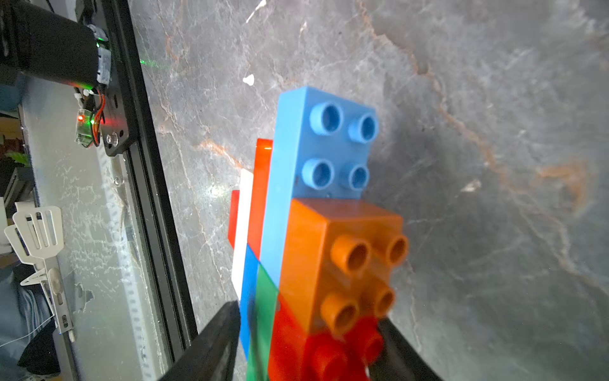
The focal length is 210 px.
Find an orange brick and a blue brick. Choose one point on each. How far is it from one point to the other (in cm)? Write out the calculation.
Orange brick: at (322, 283), depth ≈ 5.9 cm
Blue brick: at (326, 129), depth ≈ 6.7 cm
Difference across the image ≈ 4.2 cm
Depth difference = 6.7 - 5.9 = 0.8 cm
Distance = √(difference across the image² + depth difference²) = √(4.2² + 0.8²) = 4.3 cm
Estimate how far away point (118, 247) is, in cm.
28.2
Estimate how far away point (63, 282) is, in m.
0.44
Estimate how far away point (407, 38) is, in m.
0.10
